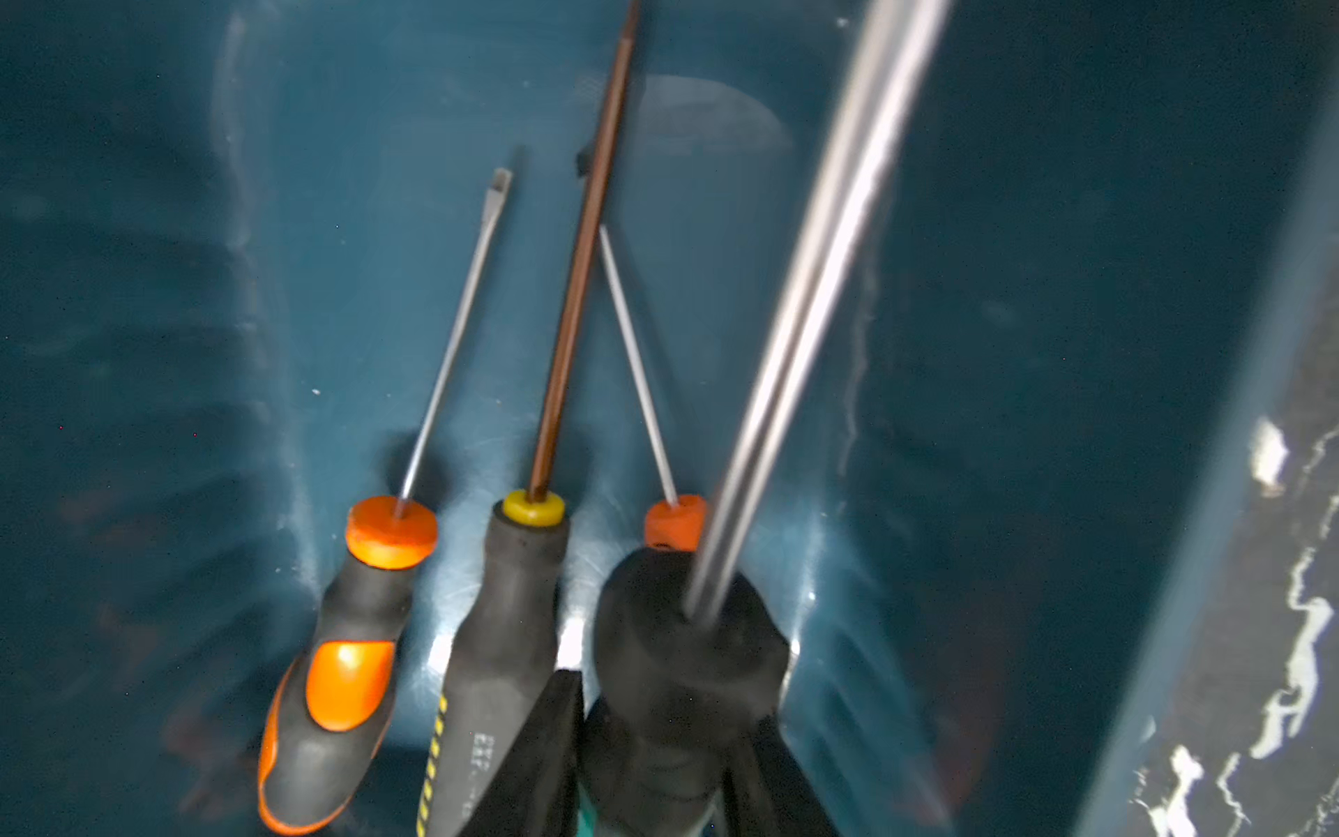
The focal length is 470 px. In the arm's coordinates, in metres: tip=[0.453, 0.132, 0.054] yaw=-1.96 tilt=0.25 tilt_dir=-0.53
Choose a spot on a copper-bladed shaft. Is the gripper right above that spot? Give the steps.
Copper-bladed shaft: at (616, 94)
Spot straight below the gripper: (652, 691)
Error right in the image ~ -0.006 m
Error up in the image ~ 0.110 m
Image right, in the arm's axes = (cos(yaw), sin(yaw)) = (cos(-1.96), sin(-1.96)) = (-0.379, -0.925)
Image up, in the arm's axes = (-sin(yaw), cos(yaw)) = (0.925, -0.379)
Move = error right * image right + error up * image up = -0.006 * (-0.379, -0.925) + 0.110 * (0.925, -0.379) = (0.104, -0.036) m
Goal = tip + move = (0.453, 0.132) + (0.104, -0.036) = (0.557, 0.096) m
Length of the move = sqrt(0.104**2 + (-0.036)**2) = 0.110 m
Lined up (within 0.02 m)? 0.110 >= 0.02, so no
